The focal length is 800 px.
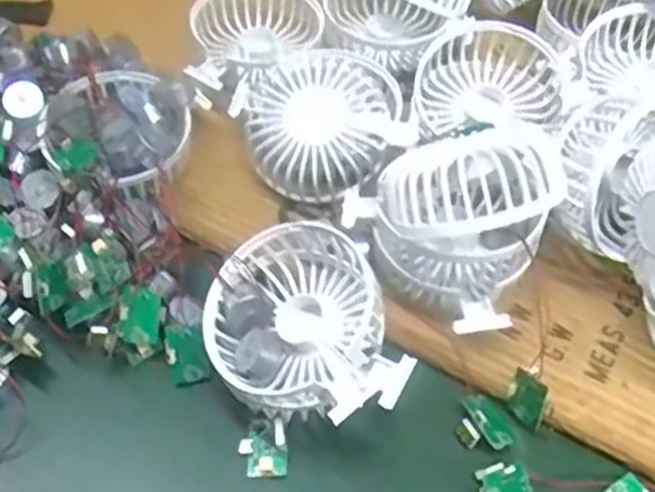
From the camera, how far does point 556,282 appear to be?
0.453 metres

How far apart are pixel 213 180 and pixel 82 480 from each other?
195 millimetres

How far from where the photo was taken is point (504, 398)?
406 mm

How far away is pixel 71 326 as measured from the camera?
41.5cm

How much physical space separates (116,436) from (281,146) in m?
0.185

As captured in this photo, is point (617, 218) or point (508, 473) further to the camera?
point (617, 218)

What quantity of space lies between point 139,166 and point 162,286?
75 mm

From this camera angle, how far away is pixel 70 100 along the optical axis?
47.4cm

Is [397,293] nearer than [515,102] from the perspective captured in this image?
Yes

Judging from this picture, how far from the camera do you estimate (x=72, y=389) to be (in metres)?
0.409

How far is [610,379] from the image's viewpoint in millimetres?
418

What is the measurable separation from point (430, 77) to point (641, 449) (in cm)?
24.9

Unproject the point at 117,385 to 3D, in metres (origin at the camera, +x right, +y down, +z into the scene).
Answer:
(-0.110, 0.073, 0.413)

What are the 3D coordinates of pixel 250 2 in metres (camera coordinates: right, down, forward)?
(-0.055, -0.173, 0.565)

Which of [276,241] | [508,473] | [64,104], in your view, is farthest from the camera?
[64,104]

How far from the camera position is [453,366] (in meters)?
0.412

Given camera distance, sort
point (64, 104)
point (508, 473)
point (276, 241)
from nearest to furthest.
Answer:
point (508, 473), point (276, 241), point (64, 104)

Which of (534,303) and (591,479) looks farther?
(534,303)

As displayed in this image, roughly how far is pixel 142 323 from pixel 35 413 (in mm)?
69

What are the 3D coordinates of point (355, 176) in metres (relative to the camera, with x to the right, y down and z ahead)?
(0.017, -0.041, 0.472)

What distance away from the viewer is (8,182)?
1.505ft

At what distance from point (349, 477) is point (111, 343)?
13.8 centimetres

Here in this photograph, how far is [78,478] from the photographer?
0.376 metres
